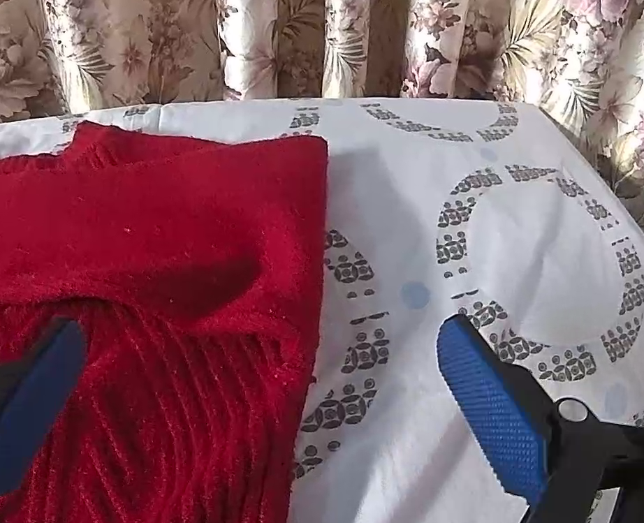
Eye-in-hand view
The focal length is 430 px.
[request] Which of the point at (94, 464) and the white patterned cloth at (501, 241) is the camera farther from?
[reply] white patterned cloth at (501, 241)
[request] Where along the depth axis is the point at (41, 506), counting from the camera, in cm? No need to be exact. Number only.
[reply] 12
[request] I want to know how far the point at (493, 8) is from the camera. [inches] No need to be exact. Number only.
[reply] 17
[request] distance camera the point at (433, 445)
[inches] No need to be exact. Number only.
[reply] 7
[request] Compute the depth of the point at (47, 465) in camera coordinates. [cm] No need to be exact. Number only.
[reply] 13
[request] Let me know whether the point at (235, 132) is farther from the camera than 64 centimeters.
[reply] no
